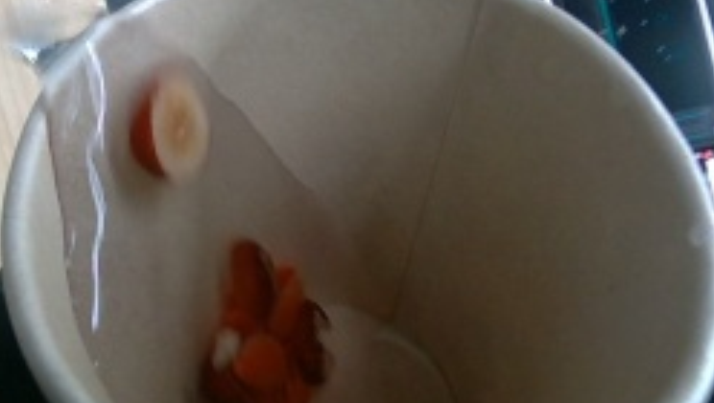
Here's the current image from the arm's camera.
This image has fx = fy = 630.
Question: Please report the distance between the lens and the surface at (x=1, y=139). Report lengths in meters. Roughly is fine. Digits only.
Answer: 0.36

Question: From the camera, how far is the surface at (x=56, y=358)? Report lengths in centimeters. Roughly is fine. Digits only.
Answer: 6

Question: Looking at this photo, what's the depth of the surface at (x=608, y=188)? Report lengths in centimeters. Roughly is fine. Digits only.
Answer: 9

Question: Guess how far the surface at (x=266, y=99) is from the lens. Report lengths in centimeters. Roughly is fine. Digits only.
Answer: 12

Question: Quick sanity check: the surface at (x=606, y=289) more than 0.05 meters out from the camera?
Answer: yes

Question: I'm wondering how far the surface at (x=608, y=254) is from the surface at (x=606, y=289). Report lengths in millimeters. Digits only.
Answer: 5

